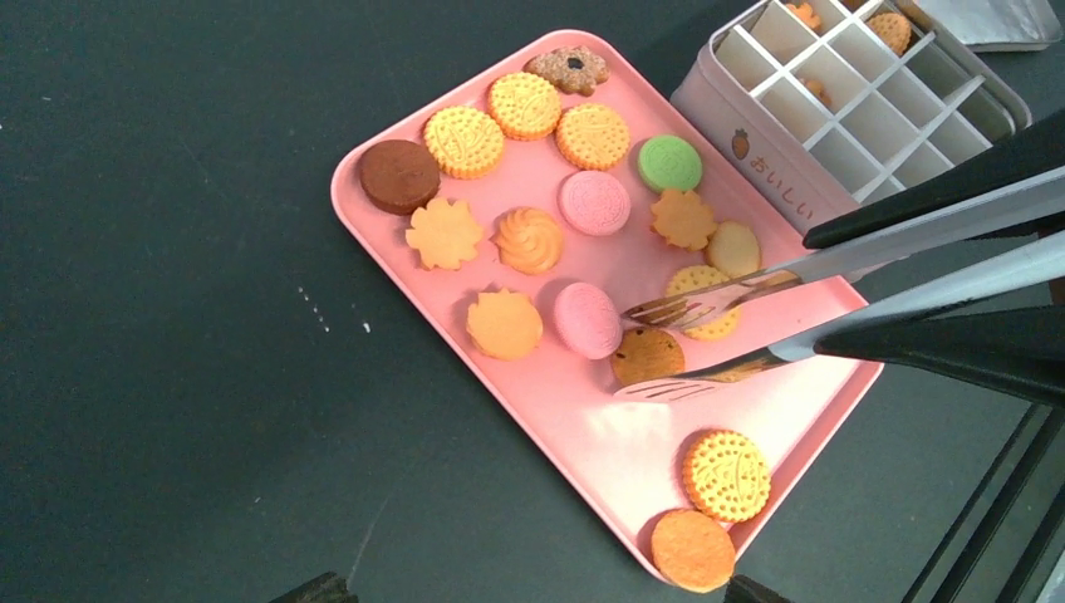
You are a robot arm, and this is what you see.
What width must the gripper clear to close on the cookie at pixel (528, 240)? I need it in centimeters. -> 4.0 cm
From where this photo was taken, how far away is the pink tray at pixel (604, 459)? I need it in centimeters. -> 29.3 cm
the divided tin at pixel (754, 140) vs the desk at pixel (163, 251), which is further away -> The divided tin
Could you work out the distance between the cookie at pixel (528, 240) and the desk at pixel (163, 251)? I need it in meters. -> 0.195 m
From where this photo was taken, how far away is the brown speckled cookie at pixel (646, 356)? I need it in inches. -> 12.1 in
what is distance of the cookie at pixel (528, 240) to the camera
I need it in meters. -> 0.313 m
